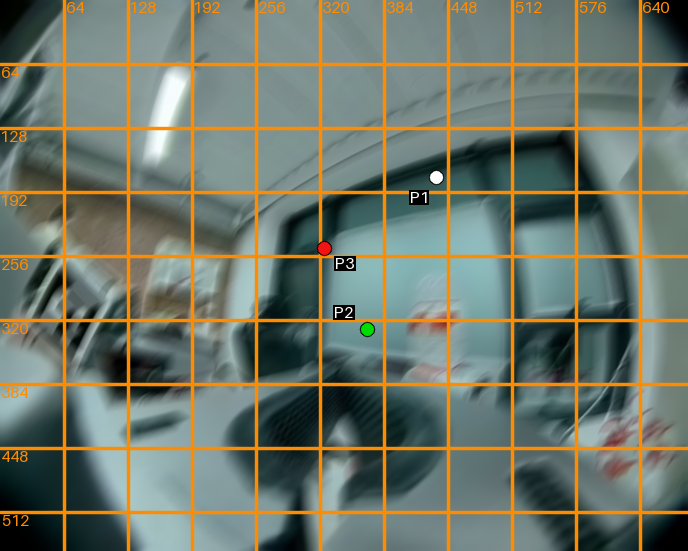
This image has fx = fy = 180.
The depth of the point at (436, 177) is 5 feet.
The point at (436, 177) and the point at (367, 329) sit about 5 feet from each other.
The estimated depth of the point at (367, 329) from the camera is 5 feet.
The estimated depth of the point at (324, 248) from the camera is 7 feet.
